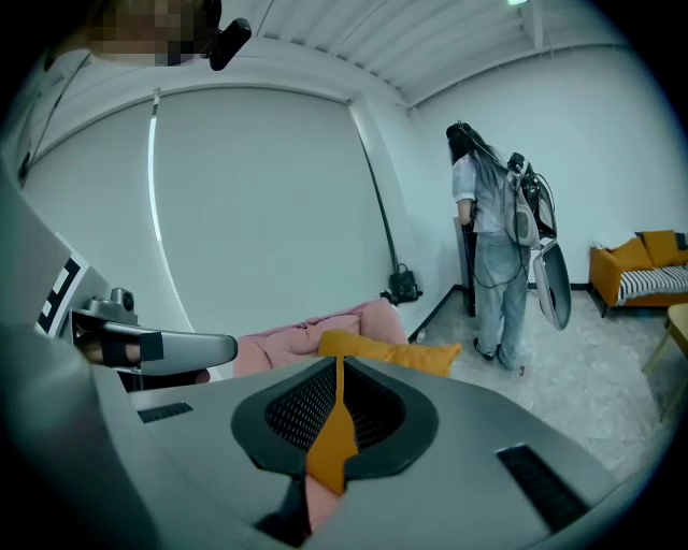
the spot at (276, 181) camera depth: 89.4 cm.
measured depth of the pillow at (392, 353): 34.4 cm.
larger camera distance the spot at (312, 291) or the spot at (252, 200): The spot at (312, 291).
the spot at (324, 279) distance from lens: 111.2 cm.
depth at the spot at (452, 358): 27.2 cm.
